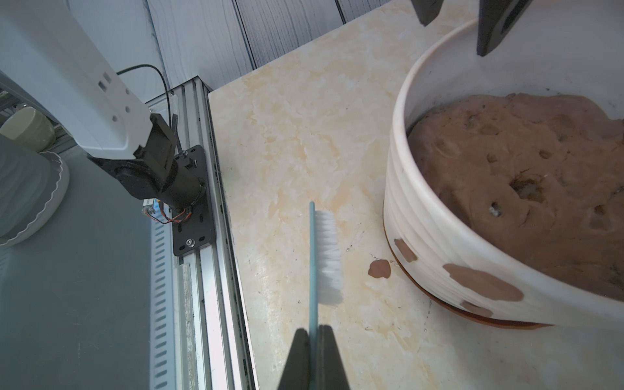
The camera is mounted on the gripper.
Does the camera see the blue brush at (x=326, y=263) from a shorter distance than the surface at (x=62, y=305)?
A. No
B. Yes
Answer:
B. Yes
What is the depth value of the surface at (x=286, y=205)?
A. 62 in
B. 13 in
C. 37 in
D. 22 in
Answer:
B. 13 in
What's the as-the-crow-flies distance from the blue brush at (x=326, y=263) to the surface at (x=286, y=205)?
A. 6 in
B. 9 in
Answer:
B. 9 in
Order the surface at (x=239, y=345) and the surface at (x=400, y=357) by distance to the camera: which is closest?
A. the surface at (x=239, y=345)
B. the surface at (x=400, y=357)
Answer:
B. the surface at (x=400, y=357)
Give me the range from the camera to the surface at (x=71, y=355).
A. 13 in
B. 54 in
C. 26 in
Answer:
A. 13 in
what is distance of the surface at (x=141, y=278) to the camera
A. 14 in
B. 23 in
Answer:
A. 14 in
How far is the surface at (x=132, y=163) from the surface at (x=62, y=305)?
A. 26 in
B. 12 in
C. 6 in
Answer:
B. 12 in
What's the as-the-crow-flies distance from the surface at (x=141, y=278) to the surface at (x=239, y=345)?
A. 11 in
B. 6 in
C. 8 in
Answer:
C. 8 in
